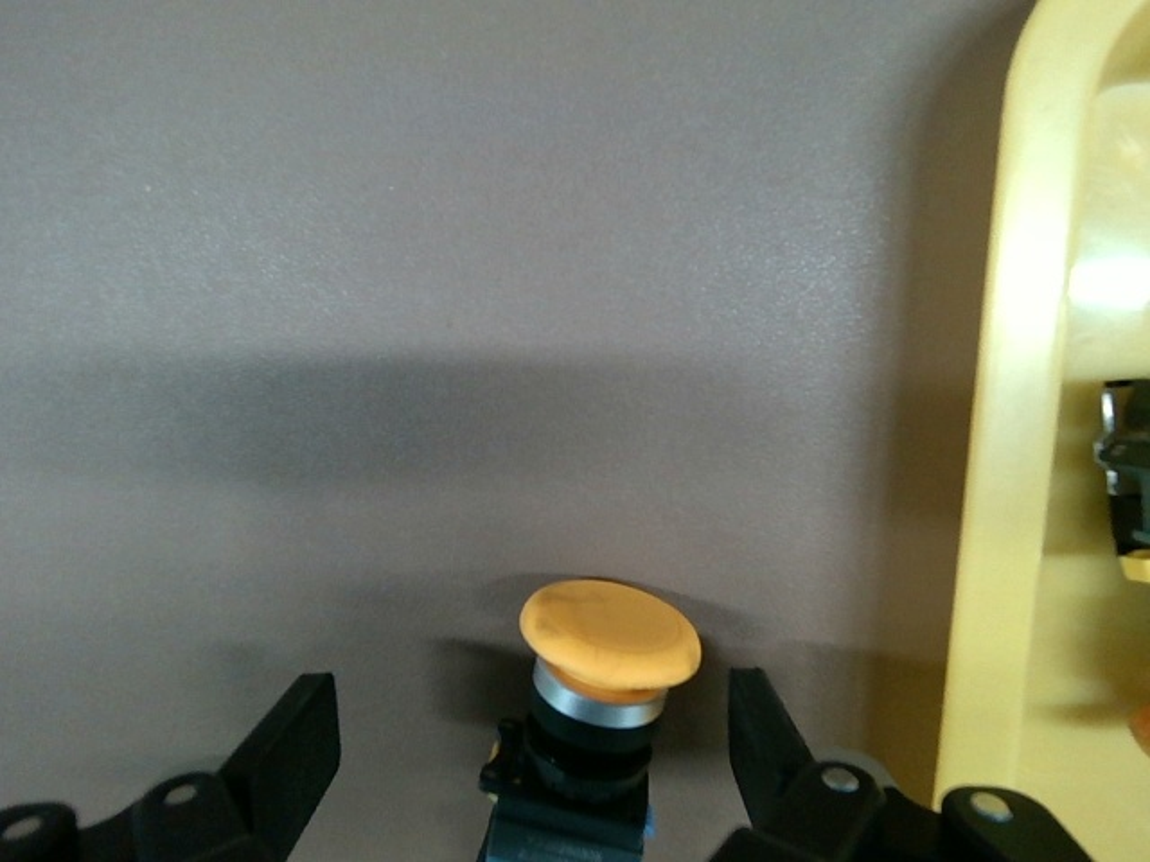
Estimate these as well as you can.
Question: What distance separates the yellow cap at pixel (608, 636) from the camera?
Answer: about 0.14 m

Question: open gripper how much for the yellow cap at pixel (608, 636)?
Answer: about 0.04 m

